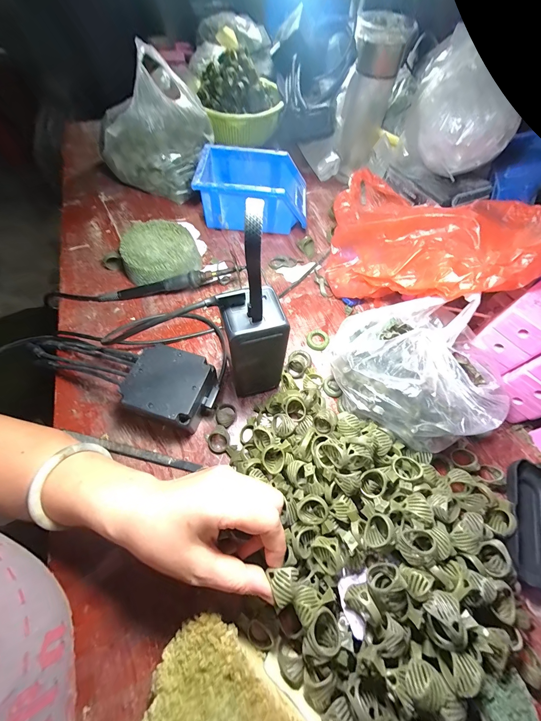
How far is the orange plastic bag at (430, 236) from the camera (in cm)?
36.6
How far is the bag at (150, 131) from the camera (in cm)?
47.1
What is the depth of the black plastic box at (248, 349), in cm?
28.6
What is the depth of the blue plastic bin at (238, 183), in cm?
47.7
